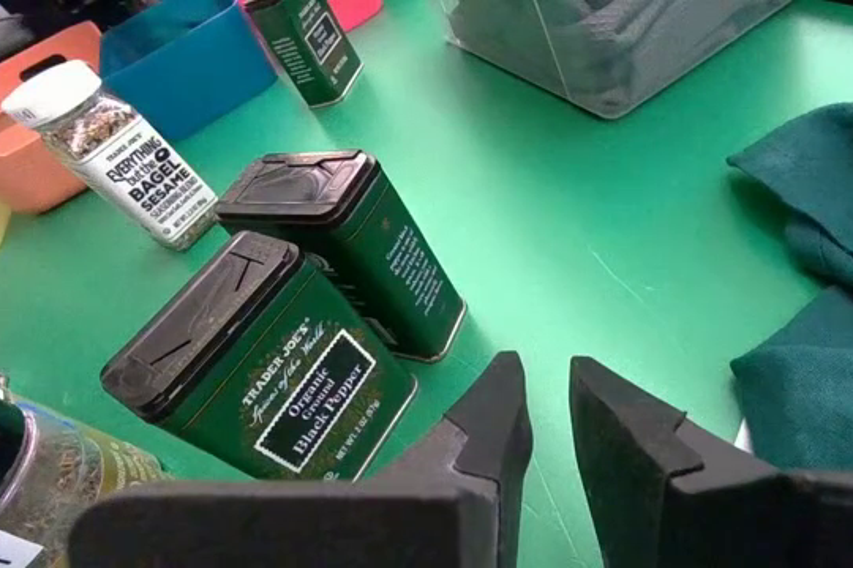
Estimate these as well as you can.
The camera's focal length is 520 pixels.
In end-effector terms, how much left/right and up/down until the tool tip points at the white-topped jar?
=> 22.4 cm to the left and 3.2 cm up in the end effector's frame.
Give the distance from the end effector fingertips to the black lid at (152, 371).
=> About 9.7 cm.
Ignoring left-right and up-down, how far ahead of the fingers along the gripper's pointing direction is the white-topped jar?
=> Roughly 19.2 cm.
